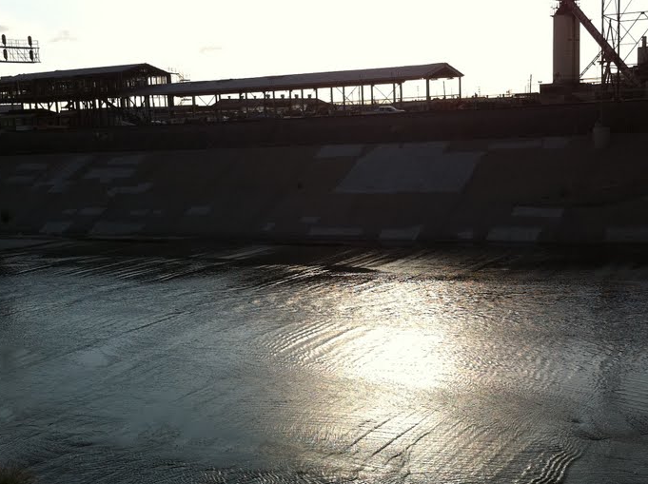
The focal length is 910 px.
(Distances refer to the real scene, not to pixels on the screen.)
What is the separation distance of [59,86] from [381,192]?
47.2m

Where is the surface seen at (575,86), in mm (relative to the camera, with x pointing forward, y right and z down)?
(55939, 15402, -9555)

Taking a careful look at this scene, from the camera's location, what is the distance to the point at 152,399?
1552 cm

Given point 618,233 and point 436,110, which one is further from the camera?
point 436,110

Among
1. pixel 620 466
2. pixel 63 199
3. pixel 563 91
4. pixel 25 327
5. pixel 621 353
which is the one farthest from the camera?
pixel 563 91

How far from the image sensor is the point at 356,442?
1278 cm

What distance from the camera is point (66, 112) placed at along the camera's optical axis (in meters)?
76.4

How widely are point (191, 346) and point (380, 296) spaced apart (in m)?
6.52

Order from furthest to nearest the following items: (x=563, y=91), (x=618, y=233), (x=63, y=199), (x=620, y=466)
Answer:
(x=563, y=91) > (x=63, y=199) > (x=618, y=233) > (x=620, y=466)

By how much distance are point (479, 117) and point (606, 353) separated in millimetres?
26019

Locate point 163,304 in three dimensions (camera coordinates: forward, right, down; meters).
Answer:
(23.88, -4.19, 1.64)

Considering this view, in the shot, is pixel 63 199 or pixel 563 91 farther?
pixel 563 91

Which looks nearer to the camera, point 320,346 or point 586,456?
point 586,456

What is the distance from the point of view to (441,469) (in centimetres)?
1163

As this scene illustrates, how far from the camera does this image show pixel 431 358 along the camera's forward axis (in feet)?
57.1

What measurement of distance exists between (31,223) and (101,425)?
3172 cm

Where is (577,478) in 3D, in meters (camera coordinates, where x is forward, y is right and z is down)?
(11.14, 3.15, 2.95)

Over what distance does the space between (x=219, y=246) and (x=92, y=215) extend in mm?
10640

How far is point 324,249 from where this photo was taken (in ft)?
109

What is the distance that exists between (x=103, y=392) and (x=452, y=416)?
20.8 ft

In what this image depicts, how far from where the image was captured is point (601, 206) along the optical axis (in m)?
32.5

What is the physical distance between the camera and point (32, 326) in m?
22.1

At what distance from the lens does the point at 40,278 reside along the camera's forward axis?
2975 centimetres
